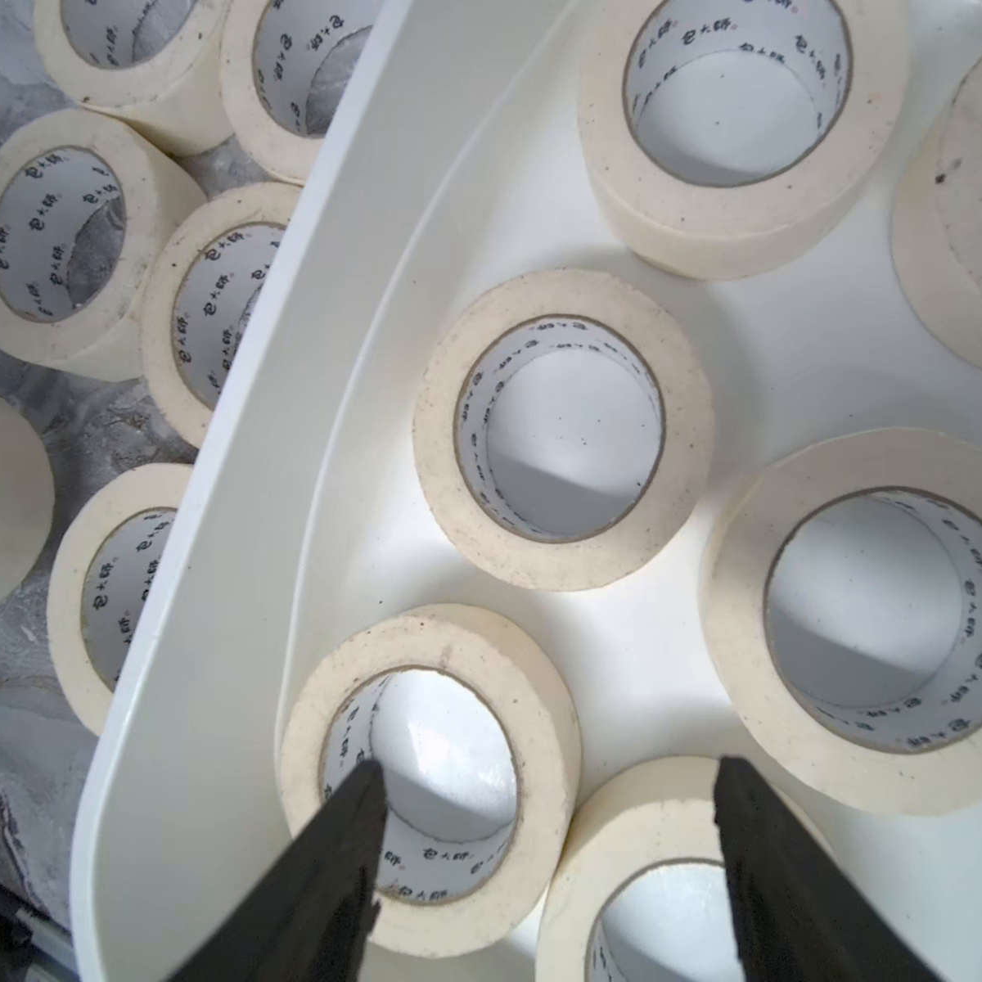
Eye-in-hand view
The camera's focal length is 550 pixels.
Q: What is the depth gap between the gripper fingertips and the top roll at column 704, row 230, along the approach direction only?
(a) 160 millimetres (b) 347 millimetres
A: a
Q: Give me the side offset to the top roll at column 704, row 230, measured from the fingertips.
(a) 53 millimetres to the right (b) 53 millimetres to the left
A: a
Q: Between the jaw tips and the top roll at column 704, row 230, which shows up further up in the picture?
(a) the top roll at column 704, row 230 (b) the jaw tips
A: a
